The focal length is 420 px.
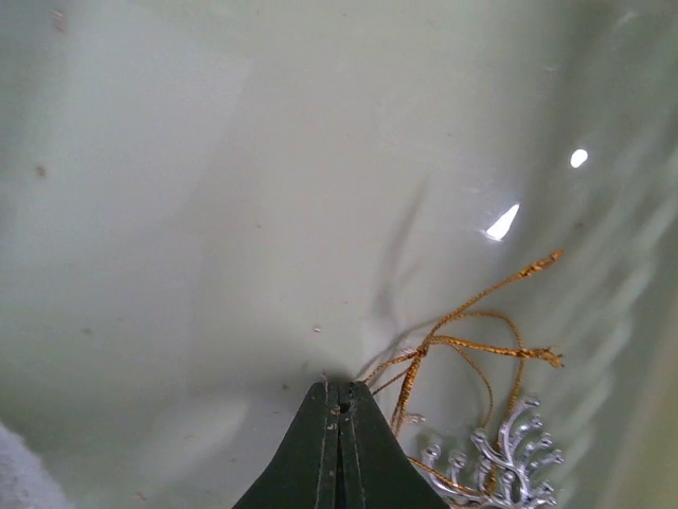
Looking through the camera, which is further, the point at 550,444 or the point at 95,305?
the point at 550,444

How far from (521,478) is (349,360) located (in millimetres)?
58

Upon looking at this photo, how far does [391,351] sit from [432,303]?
1.4 cm

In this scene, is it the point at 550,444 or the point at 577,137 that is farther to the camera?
the point at 550,444

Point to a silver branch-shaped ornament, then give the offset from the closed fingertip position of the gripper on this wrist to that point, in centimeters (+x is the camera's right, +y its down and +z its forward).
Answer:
[509,461], offset (4.3, 1.7, 0.9)

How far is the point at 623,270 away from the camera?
9.3 centimetres

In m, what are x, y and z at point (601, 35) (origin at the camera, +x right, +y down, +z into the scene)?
(0.050, -0.042, 0.078)

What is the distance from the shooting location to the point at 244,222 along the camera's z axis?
0.266 ft

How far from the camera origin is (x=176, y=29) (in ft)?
0.234

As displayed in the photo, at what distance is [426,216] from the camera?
85 mm

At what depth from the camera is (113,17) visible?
7.0 cm

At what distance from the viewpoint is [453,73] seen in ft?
0.253

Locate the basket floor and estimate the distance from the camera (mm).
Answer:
[212,212], 80 mm

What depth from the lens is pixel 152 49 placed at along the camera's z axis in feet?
0.235

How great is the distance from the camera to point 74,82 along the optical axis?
0.072m

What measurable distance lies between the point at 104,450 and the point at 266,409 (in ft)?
0.122

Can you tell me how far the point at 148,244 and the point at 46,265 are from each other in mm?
20

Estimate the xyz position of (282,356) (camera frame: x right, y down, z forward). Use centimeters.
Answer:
(-1.2, 2.1, 9.0)
